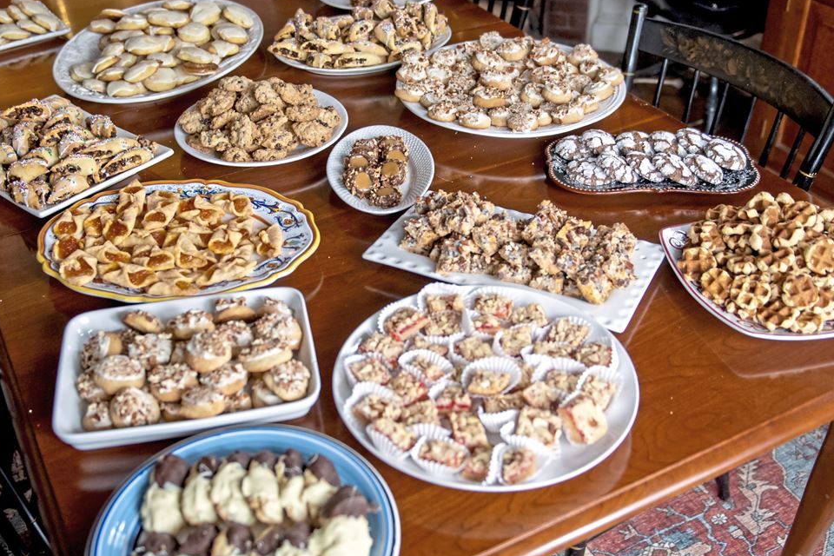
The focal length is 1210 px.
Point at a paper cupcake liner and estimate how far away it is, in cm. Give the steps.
Location: (526, 441)
Edge pixels: (499, 432), (558, 453)
Apparent size = √((558 - 499)² + (453 - 432)²) = 63 px
Real size ≈ 6.2 cm
Distance from the camera = focal length · real size / apparent size = 1210 · 6.2 / 63 = 119.1 cm
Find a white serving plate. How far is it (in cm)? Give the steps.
Location: (567, 451)
Edge pixels: (333, 394), (636, 412)
Apparent size = √((636 - 333)² + (412 - 394)²) = 304 px
Real size ≈ 31.1 cm
Distance from the camera = focal length · real size / apparent size = 1210 · 31.1 / 304 = 123.8 cm
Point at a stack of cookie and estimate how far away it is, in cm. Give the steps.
Location: (246, 533)
Edge pixels: (135, 550), (374, 508)
Apparent size = √((374 - 135)² + (550 - 508)²) = 243 px
Real size ≈ 22.3 cm
Distance from the camera = focal length · real size / apparent size = 1210 · 22.3 / 243 = 111.0 cm
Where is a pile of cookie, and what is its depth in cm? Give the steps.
Location: (479, 384)
Edge pixels: (348, 378), (618, 388)
Apparent size = √((618 - 348)² + (388 - 378)²) = 270 px
Real size ≈ 28.3 cm
Distance from the camera = focal length · real size / apparent size = 1210 · 28.3 / 270 = 126.8 cm
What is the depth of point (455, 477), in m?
1.21
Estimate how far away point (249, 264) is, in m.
1.47
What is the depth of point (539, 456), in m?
1.21
